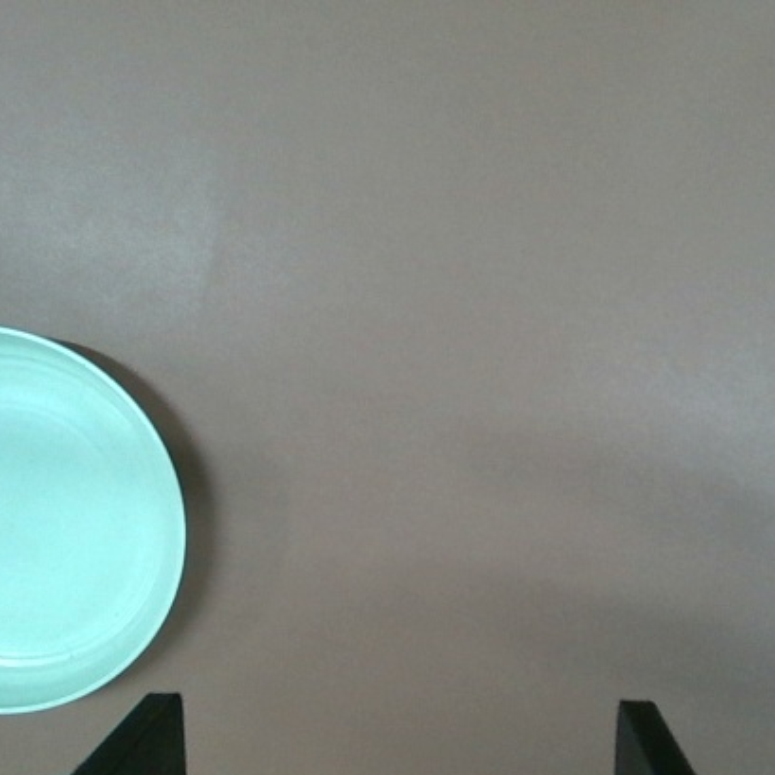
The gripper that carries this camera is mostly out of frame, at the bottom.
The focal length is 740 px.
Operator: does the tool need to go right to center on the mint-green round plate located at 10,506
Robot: No
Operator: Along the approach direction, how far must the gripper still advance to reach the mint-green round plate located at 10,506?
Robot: Still 22.3 cm.
